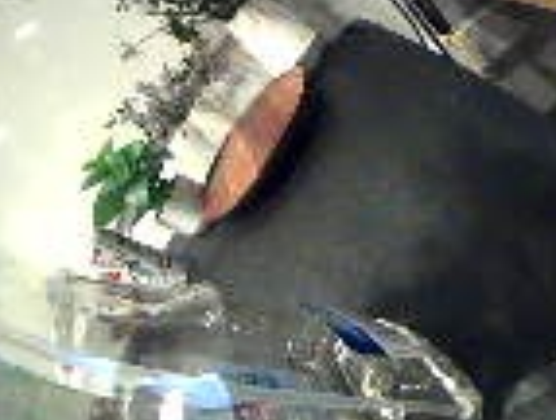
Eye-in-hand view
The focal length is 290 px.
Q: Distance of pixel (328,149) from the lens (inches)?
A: Roughly 12.8 in from the viewpoint.
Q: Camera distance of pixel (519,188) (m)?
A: Its depth is about 0.127 m.
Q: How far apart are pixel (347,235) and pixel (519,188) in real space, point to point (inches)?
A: About 5.4 in apart.
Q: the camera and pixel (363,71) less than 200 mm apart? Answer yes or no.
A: No.
